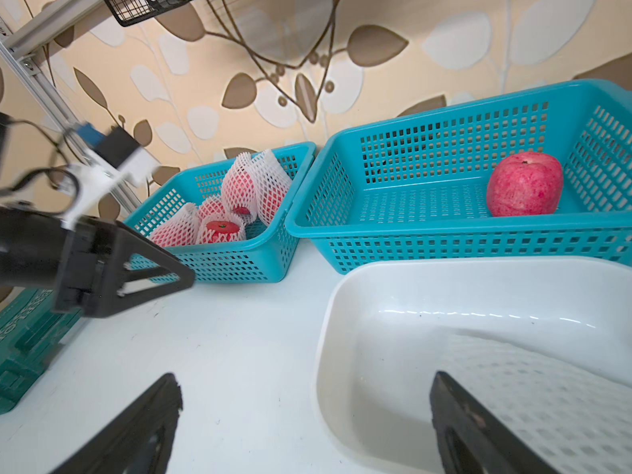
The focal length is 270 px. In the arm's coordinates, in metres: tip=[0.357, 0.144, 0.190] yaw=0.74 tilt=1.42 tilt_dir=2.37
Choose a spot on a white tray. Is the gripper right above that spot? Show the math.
White tray: pixel (324, 333)
Going straight down, the gripper lands: below the image
Error right in the image: about -0.017 m
Error up in the image: about 0.100 m
Image right, in the arm's axes = (cos(yaw), sin(yaw)) = (cos(0.74), sin(0.74)) = (0.738, 0.674)
Image up, in the arm's axes = (-sin(yaw), cos(yaw)) = (-0.674, 0.738)
Move = error right * image right + error up * image up = -0.017 * (0.738, 0.674) + 0.100 * (-0.674, 0.738) = (-0.080, 0.062) m
Goal = tip + move = (0.357, 0.144) + (-0.080, 0.062) = (0.277, 0.206) m
Length of the move = sqrt((-0.080)^2 + 0.062^2) = 0.101 m
Lined up (within 0.02 m)? 0.101 >= 0.02, so no
